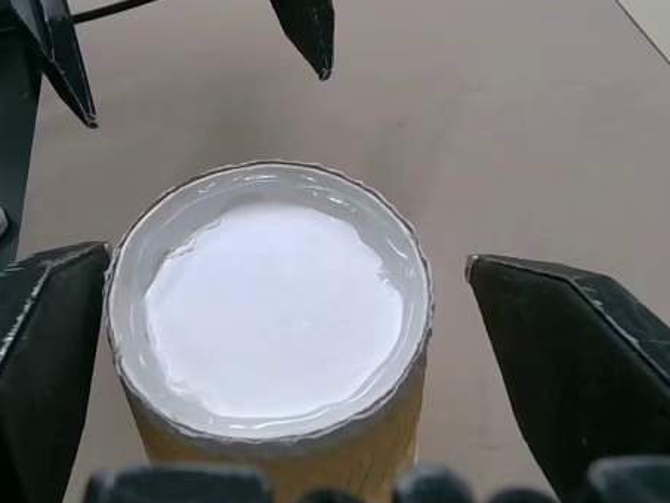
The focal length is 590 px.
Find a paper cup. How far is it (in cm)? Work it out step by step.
Location: (271, 301)
Opposite edges: (107, 316), (425, 353)
Apparent size = sqrt((425 - 107)^2 + (353 - 316)^2) = 320 px
Actual size ≈ 4.8 cm
Depth = focal length * actual size / apparent size = 590 * 4.8 / 320 = 8.8 cm
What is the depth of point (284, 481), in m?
0.084
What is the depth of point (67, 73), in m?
0.153
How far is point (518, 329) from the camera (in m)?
0.088
